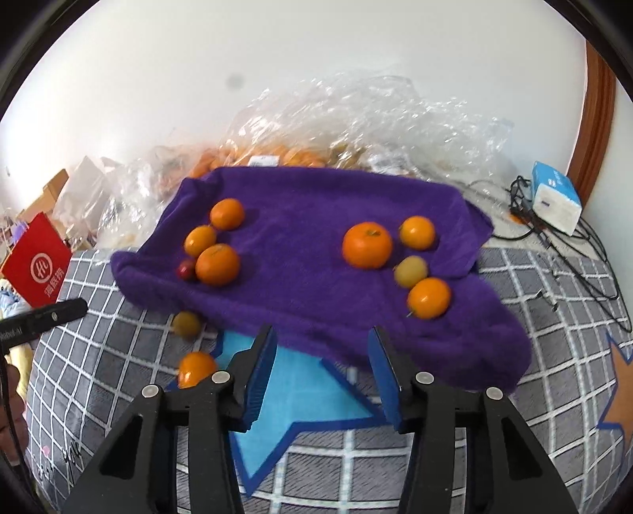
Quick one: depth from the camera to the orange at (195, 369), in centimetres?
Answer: 14.3
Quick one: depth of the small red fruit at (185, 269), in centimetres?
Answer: 20.8
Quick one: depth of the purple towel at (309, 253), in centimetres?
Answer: 23.3
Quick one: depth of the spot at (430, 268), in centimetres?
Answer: 20.6
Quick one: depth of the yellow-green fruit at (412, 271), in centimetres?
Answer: 18.5
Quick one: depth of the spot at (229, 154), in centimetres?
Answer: 34.7
